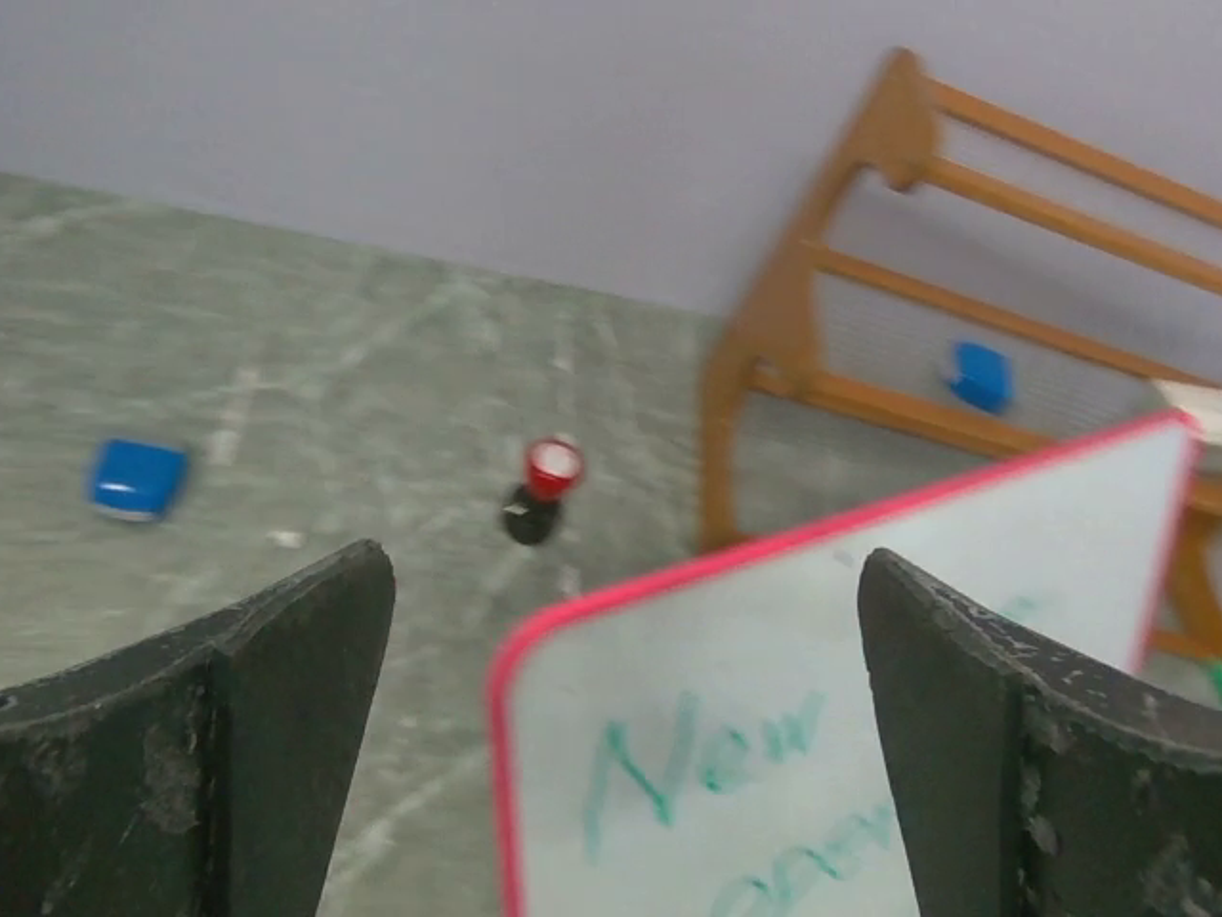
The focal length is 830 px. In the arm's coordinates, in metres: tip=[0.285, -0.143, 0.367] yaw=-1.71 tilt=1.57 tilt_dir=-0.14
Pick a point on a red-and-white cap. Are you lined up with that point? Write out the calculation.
Red-and-white cap: at (556, 463)
Where the gripper would land if it went straight down: (375, 913)
Gap right in the picture ≈ 0.047 m
Gap up in the picture ≈ 0.241 m
Picture right, in the arm's axes = (cos(yaw), sin(yaw)) = (cos(-1.71), sin(-1.71)) = (-0.139, -0.990)
Picture up, in the arm's axes = (-sin(yaw), cos(yaw)) = (0.990, -0.139)
Move = gap right × picture right + gap up × picture up = 0.047 × (-0.139, -0.990) + 0.241 × (0.990, -0.139) = (0.232, -0.080) m
Target = tip + move = (0.285, -0.143) + (0.232, -0.080) = (0.517, -0.223) m
Length of the move = √(0.232² + (-0.080)²) = 0.245 m
Lined up (within 0.02 m)? 0.245 ≥ 0.02, so no
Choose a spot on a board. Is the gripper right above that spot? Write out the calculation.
Board: at (692, 784)
Where the gripper would land if it went straight down: (375, 913)
Gap right in the picture ≈ 0.086 m
Gap up in the picture ≈ 0.019 m
Picture right, in the arm's axes = (cos(yaw), sin(yaw)) = (cos(-1.71), sin(-1.71)) = (-0.139, -0.990)
Picture up, in the arm's axes = (-sin(yaw), cos(yaw)) = (0.990, -0.139)
Move = gap right × picture right + gap up × picture up = 0.086 × (-0.139, -0.990) + 0.019 × (0.990, -0.139) = (0.007, -0.088) m
Target = tip + move = (0.285, -0.143) + (0.007, -0.088) = (0.292, -0.231) m
Length of the move = √(0.007² + (-0.088)²) = 0.088 m
Lined up (within 0.02 m)? 0.088 ≥ 0.02, so no
